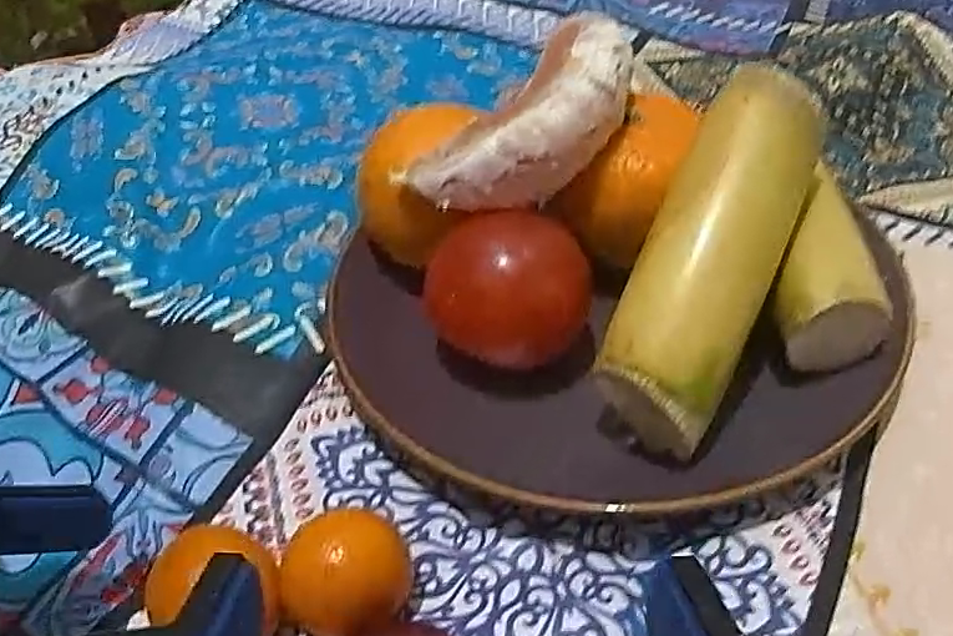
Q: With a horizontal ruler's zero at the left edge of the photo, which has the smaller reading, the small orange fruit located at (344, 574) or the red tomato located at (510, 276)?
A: the small orange fruit
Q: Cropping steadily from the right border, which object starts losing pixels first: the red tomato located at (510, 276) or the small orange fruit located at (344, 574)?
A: the red tomato
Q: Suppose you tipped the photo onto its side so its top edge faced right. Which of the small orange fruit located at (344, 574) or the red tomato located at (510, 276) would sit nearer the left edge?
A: the small orange fruit
